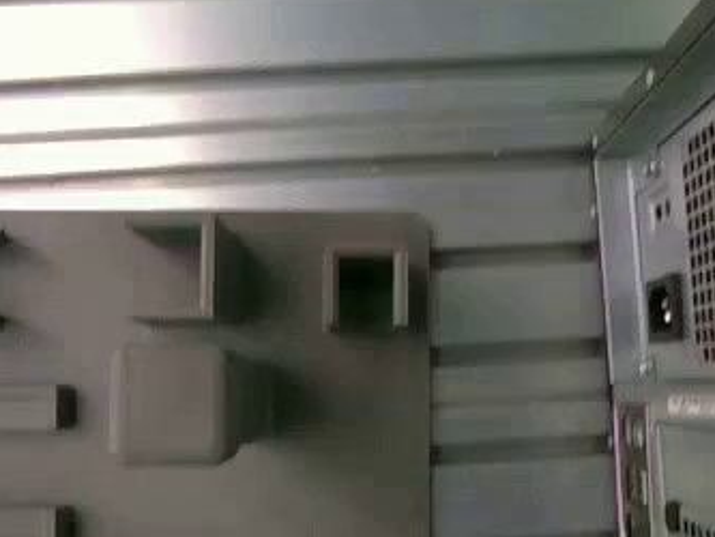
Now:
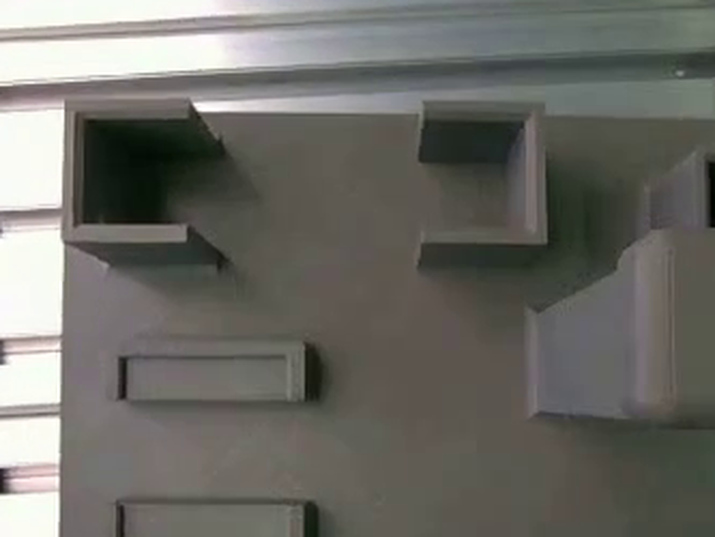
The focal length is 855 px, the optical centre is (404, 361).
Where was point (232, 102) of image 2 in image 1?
[18, 199]
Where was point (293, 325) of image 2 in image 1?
[56, 372]
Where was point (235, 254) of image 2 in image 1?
[11, 318]
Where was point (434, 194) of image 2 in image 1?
[165, 271]
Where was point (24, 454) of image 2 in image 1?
out of view
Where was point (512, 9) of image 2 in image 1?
[232, 126]
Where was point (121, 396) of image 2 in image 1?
out of view
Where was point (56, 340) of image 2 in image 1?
out of view
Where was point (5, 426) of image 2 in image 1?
out of view
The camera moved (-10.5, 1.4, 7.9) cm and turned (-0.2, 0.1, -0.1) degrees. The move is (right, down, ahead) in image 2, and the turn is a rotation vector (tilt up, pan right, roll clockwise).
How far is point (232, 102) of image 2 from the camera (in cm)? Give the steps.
Match in image 1: (18, 199)
Lens distortion: small
Without the rotation = (18, 199) rotated by (0.2, -0.1, 0.1) degrees = (16, 195)
Disparity in x = 16 - 232 = -216 px
Pixels from centre = 16 - 404 = -388 px
Depth = (focal length × move right - pixels from centre × move ahead) / disparity = (855 × (-10.5) - (-388) × 7.9) / (-216) = (-8977.5 - (-3065.2)) / (-216) = -5912.3 / (-216) = 27.4 cm
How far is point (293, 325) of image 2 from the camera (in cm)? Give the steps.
Match in image 1: (56, 372)
Lens distortion: small
Without the rotation = (56, 372) rotated by (0.2, -0.1, 0.1) degrees = (54, 368)
Disparity in x = 54 - 293 = -239 px
Pixels from centre = 54 - 404 = -350 px
Depth = (focal length × move right - pixels from centre × move ahead) / disparity = (855 × (-10.5) - (-350) × 7.9) / (-239) = (-8977.5 - (-2765)) / (-239) = -6212.5 / (-239) = 26.0 cm
